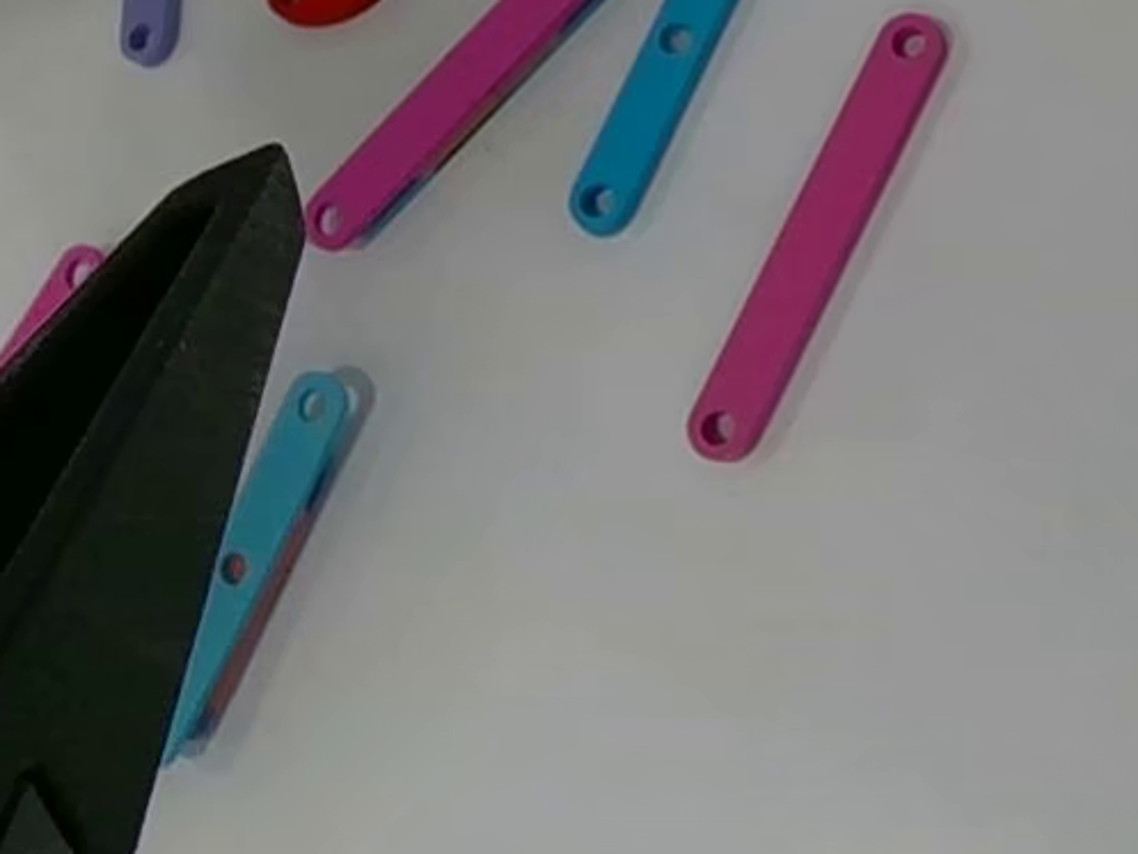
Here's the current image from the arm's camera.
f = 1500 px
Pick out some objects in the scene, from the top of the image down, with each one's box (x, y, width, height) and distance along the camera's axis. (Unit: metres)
- pink plastic strip: [687, 14, 263, 448], 0.392 m
- blue plastic strip: [160, 371, 199, 396], 0.421 m

